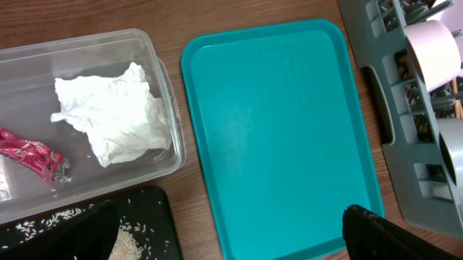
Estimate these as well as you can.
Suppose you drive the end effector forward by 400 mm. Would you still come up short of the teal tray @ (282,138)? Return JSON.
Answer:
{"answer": false}
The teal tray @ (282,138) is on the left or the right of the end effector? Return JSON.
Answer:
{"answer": "right"}
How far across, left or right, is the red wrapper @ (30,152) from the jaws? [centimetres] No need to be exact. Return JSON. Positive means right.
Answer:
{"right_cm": -28}
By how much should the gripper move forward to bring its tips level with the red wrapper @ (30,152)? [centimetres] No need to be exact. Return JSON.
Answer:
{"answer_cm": 20}
